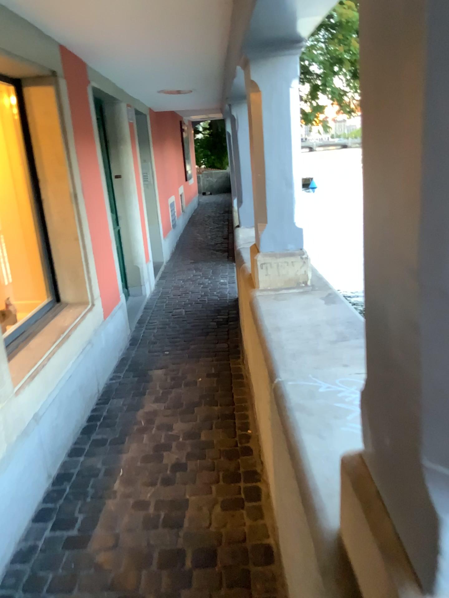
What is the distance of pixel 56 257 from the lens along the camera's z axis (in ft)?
10.2

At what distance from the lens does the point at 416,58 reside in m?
0.47

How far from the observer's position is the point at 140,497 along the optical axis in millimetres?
2109

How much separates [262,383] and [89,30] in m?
2.10

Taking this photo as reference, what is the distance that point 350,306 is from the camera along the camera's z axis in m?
2.12

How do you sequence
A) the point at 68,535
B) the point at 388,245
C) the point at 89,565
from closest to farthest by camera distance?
the point at 388,245, the point at 89,565, the point at 68,535

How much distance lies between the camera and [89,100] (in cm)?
353

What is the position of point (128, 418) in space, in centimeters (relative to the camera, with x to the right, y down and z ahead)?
(-54, 71, 279)

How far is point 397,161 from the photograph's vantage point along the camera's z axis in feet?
1.77

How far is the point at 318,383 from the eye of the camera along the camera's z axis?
1478 mm

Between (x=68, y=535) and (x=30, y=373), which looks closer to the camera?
(x=68, y=535)

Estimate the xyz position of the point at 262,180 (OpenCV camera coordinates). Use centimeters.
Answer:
(19, -55, 242)

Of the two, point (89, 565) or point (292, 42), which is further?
point (292, 42)

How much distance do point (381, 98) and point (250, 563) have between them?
5.41 ft

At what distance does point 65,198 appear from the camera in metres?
3.05

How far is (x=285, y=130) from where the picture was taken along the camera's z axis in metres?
2.31

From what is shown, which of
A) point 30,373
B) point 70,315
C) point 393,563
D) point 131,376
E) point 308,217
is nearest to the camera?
point 393,563

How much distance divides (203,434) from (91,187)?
181 centimetres

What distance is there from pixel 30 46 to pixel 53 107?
0.40m

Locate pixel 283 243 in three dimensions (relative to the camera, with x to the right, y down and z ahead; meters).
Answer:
(0.30, -0.25, 2.46)

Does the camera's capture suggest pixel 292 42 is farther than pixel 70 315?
No

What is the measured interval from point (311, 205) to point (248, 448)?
4.07ft

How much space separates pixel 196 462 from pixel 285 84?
5.87 ft
